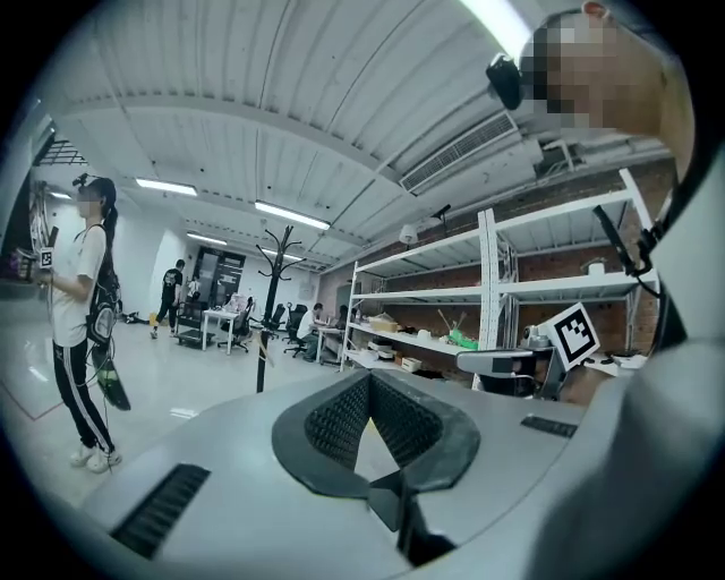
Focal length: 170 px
> If I'm looking through this camera, how far away is pixel (427, 229)? Tell me briefly.
Estimated at 2.39 metres.
> the coat rack further than 0.47 metres from cam
True or false? Write 'absent' for anything that's not in the picture.
true
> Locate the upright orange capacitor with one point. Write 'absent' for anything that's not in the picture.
absent
